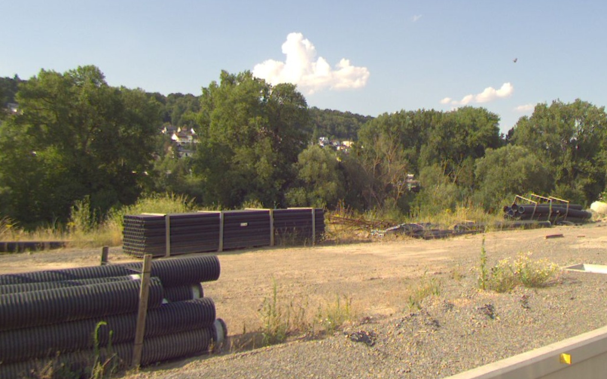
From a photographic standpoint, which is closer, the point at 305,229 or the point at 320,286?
the point at 320,286

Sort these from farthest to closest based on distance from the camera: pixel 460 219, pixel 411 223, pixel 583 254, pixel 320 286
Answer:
pixel 460 219
pixel 411 223
pixel 583 254
pixel 320 286

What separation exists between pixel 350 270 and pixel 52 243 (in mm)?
9772

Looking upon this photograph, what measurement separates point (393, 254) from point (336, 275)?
4.34m

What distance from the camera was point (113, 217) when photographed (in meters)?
19.2

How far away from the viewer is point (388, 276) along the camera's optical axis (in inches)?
441

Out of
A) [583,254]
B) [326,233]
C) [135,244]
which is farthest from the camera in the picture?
[326,233]

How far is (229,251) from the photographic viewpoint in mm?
15921

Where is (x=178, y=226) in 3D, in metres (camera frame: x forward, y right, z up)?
(15.28, -3.18, -0.91)

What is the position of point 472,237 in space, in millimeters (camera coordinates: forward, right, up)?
(21192, 6090, -1647)

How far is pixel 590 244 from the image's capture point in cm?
1612

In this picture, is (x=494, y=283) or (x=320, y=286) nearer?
(x=494, y=283)

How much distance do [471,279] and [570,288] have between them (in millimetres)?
2018

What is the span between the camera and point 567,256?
13.2m

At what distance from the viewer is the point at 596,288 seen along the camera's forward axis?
8.91m

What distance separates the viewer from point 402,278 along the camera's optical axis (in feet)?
36.2

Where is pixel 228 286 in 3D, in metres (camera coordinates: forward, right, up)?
(10.18, -1.28, -1.59)

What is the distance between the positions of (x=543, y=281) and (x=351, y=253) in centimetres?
607

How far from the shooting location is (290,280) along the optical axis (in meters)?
10.5

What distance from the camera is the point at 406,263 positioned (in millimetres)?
13110

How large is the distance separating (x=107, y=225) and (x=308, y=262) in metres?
7.92

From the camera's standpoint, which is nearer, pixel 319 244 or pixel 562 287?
pixel 562 287

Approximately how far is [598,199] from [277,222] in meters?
27.7
